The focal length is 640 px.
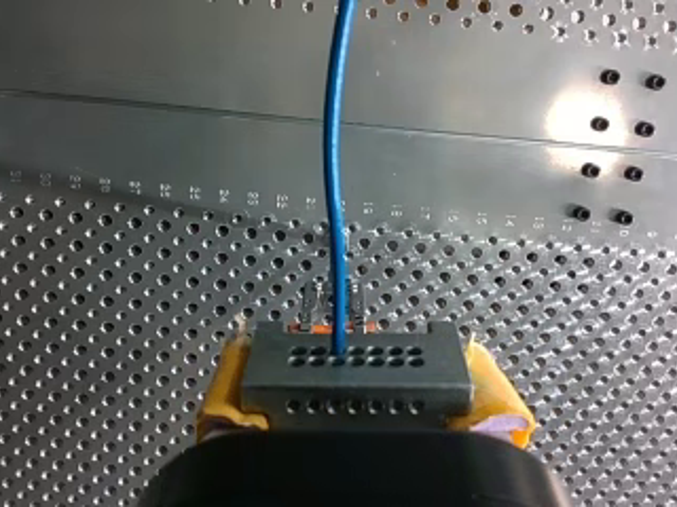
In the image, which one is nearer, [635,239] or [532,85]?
[532,85]

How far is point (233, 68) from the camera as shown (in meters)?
0.416

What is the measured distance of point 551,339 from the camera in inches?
18.46

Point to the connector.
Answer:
(358, 374)

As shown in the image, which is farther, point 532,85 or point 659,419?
point 659,419

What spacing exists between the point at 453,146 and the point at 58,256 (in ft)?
0.934

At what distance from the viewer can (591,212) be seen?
17.41 inches

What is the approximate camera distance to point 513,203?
441 mm

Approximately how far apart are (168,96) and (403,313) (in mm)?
220

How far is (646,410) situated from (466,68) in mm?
294

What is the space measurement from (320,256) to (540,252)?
15.6 cm

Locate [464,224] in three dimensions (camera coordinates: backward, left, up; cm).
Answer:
(-44.5, -8.8, 2.0)

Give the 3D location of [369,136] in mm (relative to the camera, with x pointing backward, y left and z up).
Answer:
(-428, -21, 78)

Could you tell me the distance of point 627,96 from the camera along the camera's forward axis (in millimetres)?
420

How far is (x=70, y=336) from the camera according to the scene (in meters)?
0.469

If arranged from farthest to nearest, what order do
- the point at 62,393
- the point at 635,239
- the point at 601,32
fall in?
the point at 62,393, the point at 635,239, the point at 601,32

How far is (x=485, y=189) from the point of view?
0.438 m

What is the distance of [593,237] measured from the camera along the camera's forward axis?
17.61 inches
